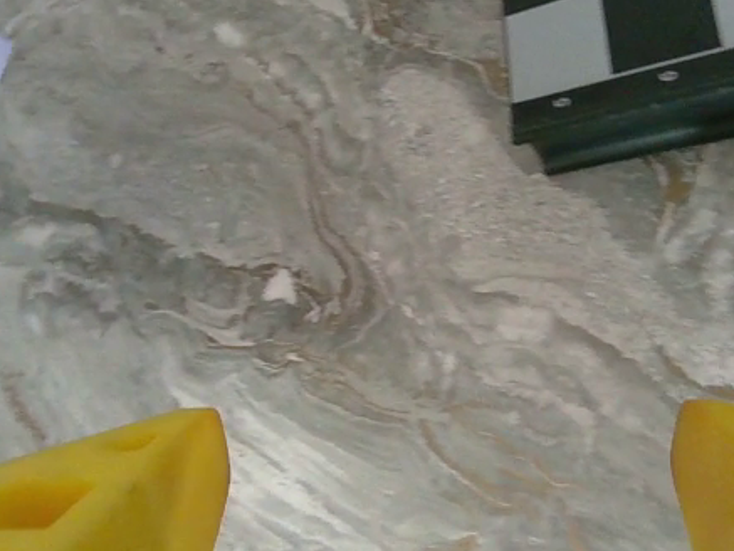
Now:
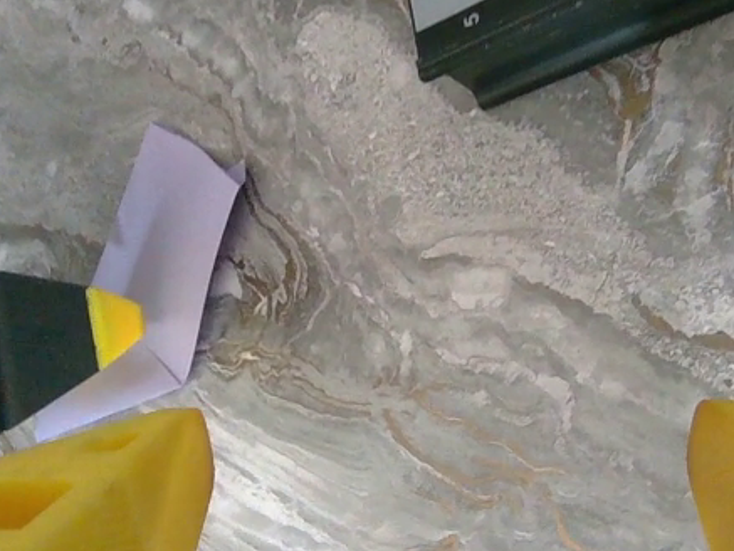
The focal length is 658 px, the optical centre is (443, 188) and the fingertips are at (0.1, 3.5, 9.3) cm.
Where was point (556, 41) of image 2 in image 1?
[625, 130]
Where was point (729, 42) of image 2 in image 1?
out of view
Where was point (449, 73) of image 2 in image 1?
[533, 141]
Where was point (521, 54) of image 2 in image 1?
[592, 136]
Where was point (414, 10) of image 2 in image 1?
[513, 85]
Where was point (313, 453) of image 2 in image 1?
[346, 451]
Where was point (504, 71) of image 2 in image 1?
[573, 146]
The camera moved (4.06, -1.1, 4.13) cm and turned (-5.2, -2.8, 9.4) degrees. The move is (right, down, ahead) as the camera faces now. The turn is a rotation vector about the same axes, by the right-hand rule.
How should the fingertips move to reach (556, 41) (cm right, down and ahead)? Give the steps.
Same point in image 1: (625, 130)
Lens distortion: small
Corrected for the turn = (625, 130) rotated by (5.2, 2.8, -9.4) degrees = (646, 35)
Shift in x = 646 - 556 = 90 px
Pixels from centre = 646 - 443 = 203 px
Depth = (focal length * move right - pixels from centre * move ahead) / shift = (658 * 4.06 - 203 * 4.13) / 90 = (2671.48 - 838.39) / 90 = 1833.09 / 90 = 20.4 cm
Right of the camera = (x - centre x) * depth / focal length = (556 - 443) * 20.4 / 658 = 3.5 cm
Down from the camera = (y - centre y) * depth / focal length = (41 - 188) * 20.4 / 658 = -4.6 cm
Offset = (right, down, depth) - fingertips = (3.5, -4.6, 20.4) - (0.1, 3.5, 9.3) = (3.4, -8.1, 11.1) cm
Would closing now pinch that exact spot? no
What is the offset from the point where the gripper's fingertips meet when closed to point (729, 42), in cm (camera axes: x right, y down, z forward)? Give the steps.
Same point in image 1: out of view, so can't triangulate
Depth by eye ≈ 20.1 cm
Right of the camera = (x - centre x) * depth / focal length = (729 - 443) * 20.1 / 658 = 8.7 cm
Down from the camera = (y - centre y) * depth / focal length = (42 - 188) * 20.1 / 658 = -4.5 cm
Offset = (right, down, depth) - fingertips = (8.7, -4.5, 20.1) - (0.1, 3.5, 9.3) = (8.6, -8.0, 10.8) cm
Would closing now pinch that exact spot? no
